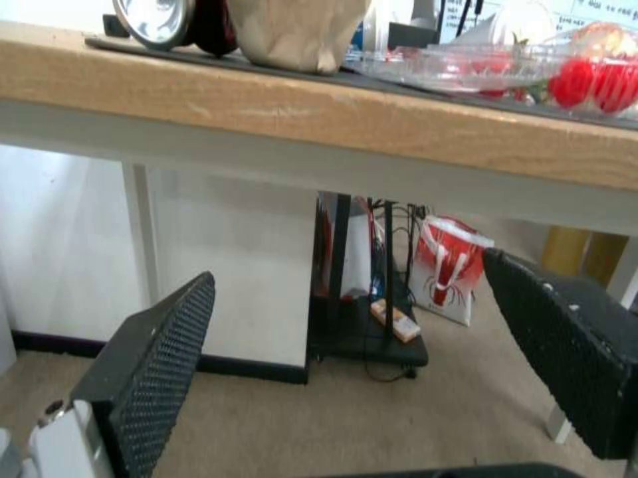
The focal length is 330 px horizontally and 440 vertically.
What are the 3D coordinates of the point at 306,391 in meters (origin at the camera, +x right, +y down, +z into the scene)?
(-0.042, 0.345, 1.020)

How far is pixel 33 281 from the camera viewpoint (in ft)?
3.06

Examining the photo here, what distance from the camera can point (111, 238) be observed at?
2.926ft

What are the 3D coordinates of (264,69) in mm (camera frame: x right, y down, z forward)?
(-32, -77, 189)

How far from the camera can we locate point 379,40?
35.7 cm

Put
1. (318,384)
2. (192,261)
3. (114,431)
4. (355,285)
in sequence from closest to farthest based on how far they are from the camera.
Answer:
(114,431) → (192,261) → (318,384) → (355,285)

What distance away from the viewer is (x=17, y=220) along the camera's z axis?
87.4 centimetres

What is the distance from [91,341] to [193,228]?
46.7 cm

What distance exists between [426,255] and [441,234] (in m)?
0.09

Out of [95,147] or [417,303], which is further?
[417,303]

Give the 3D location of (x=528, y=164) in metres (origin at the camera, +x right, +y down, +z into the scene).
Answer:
(0.107, -0.031, 0.165)

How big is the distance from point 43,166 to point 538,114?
1.07 metres

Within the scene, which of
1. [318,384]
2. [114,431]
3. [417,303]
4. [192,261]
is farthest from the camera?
[417,303]

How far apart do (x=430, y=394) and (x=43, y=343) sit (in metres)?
1.24

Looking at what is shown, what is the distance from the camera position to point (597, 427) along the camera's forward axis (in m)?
0.07

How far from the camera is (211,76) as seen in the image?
15.9 cm

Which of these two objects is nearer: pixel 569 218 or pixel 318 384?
pixel 569 218

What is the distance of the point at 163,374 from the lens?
0.08 metres

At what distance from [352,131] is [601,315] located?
11.5cm

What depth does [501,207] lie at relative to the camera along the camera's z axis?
0.612ft

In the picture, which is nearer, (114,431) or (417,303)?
(114,431)

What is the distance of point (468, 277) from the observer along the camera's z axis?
4.389ft

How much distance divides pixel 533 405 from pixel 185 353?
1.32 m
